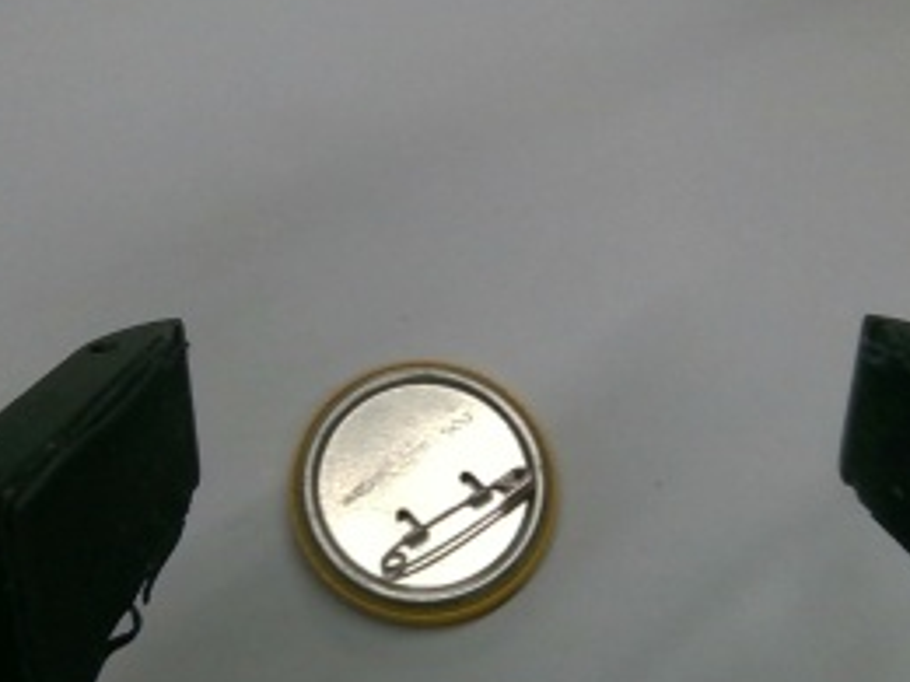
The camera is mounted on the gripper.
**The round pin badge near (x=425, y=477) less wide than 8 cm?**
yes

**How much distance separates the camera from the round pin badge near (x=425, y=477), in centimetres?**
13.2

